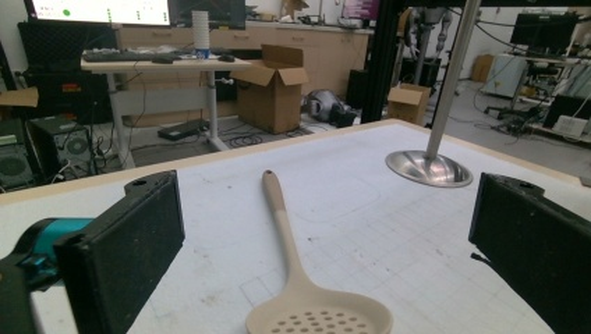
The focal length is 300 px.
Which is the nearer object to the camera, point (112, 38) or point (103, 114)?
point (112, 38)

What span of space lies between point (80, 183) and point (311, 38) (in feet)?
9.863

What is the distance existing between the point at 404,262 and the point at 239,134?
2.267 m

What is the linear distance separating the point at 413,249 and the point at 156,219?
0.323 m

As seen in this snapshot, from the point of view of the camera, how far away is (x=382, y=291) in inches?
11.13

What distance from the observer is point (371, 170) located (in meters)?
0.523

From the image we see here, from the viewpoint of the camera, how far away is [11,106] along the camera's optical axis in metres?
1.898

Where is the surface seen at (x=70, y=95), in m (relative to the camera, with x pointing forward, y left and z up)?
(2.308, 1.734, 0.552)

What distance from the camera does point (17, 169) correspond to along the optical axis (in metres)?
1.239

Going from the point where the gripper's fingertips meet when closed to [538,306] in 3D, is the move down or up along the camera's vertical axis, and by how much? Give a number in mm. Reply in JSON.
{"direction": "down", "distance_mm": 24}

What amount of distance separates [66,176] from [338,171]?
1.513 m

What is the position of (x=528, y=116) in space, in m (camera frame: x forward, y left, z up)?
(3.262, -2.535, 0.552)

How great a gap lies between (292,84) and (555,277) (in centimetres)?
239.7

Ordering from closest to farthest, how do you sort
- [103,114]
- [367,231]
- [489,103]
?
[367,231] → [103,114] → [489,103]

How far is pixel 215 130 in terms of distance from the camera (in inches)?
84.44

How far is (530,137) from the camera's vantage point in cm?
294.5

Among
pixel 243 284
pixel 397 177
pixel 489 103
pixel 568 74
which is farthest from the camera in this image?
pixel 489 103

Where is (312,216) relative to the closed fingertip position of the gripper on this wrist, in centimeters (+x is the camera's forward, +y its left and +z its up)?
(27.5, -1.2, -5.6)

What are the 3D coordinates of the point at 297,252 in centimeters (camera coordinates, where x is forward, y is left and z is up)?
(31.8, -0.2, -9.0)

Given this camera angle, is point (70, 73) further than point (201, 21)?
Yes

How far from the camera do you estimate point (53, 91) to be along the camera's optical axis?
7.350ft

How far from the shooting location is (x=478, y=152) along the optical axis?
2.093ft

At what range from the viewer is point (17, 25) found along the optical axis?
2251mm

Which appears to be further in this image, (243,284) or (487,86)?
(487,86)

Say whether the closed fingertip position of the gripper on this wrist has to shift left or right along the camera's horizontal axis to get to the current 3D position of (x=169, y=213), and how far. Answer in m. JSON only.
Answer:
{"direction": "left", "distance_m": 0.044}

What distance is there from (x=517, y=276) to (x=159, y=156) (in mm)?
2158

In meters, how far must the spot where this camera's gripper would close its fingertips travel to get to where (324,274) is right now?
0.210
